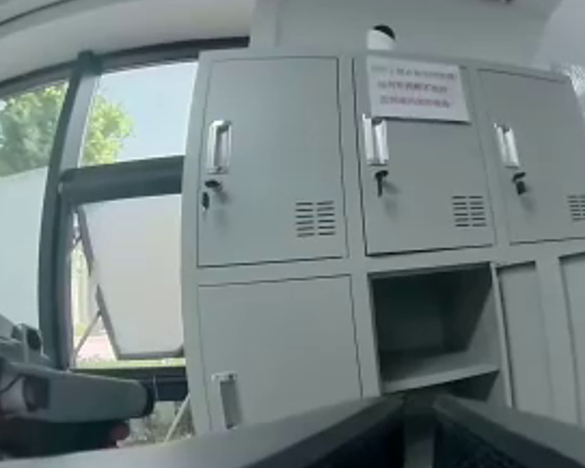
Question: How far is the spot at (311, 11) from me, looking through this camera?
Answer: 1.248 metres

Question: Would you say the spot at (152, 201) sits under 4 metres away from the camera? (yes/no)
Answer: yes

